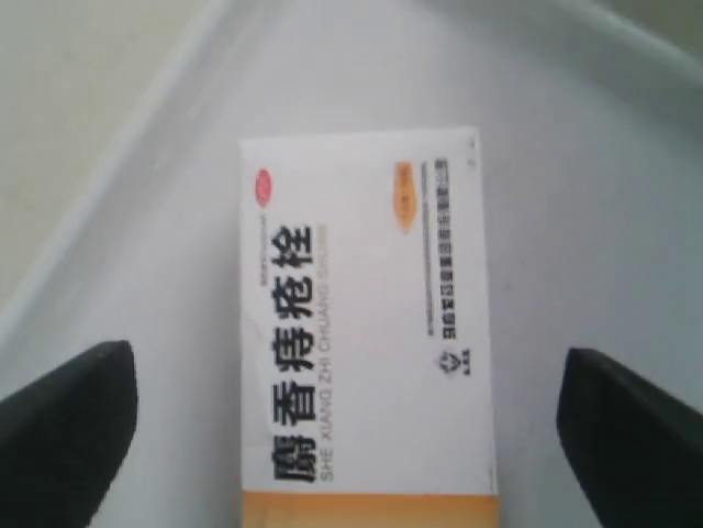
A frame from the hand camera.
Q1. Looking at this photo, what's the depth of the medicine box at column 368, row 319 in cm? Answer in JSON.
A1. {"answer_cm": 12.1}

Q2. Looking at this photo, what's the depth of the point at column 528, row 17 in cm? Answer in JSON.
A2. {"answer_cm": 17.1}

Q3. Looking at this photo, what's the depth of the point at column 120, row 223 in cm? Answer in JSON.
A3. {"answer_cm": 18.0}

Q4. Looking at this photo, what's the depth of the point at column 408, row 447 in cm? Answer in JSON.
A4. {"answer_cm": 11.6}

